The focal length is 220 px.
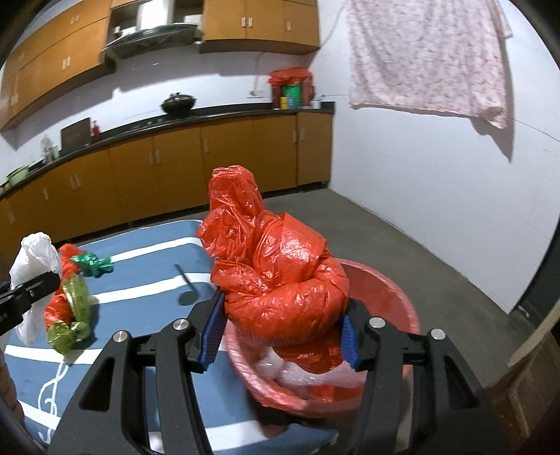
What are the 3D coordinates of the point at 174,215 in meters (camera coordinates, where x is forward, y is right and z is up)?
(1.674, -0.895, 0.107)

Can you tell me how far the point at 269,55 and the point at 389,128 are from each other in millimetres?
1502

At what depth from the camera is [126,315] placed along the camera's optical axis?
0.260m

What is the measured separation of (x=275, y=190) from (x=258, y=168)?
1.180 feet

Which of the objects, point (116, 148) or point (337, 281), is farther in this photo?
point (116, 148)

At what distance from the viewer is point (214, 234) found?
0.361 ft

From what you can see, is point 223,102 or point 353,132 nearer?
point 353,132

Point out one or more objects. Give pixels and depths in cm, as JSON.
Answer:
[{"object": "crumpled red plastic bag", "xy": [277, 277], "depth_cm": 9.3}, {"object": "red basin", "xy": [392, 301], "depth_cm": 30.9}]

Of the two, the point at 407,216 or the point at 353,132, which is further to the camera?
the point at 353,132

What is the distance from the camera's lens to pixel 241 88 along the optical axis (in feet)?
5.950

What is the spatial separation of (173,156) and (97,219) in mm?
876

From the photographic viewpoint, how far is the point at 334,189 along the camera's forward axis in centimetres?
205.2

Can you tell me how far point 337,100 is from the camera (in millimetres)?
1624

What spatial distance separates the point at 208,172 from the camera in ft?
5.208

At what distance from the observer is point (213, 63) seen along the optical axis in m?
1.577

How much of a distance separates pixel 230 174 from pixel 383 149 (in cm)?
154.4

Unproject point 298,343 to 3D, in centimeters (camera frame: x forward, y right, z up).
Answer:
(8.8, 0.8, -5.2)

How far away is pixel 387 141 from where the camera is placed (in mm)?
1281
